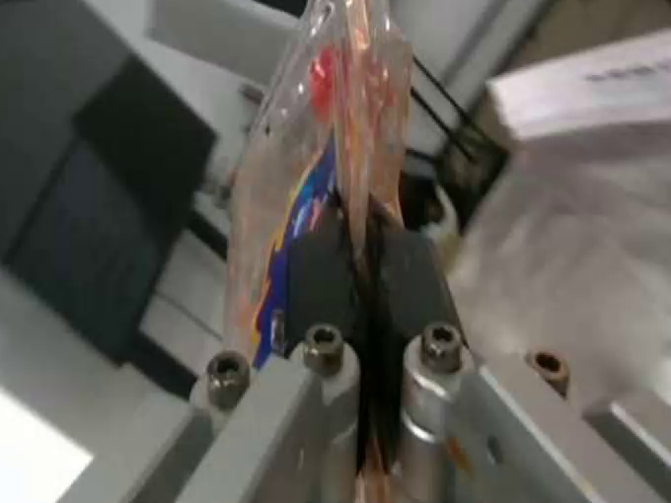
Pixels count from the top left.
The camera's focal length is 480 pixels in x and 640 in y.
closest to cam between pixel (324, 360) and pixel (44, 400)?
pixel (324, 360)
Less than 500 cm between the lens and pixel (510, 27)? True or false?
True.
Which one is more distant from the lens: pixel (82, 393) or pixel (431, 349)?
pixel (82, 393)
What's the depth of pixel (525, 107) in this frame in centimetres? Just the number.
35.4
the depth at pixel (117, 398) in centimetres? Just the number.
98.1
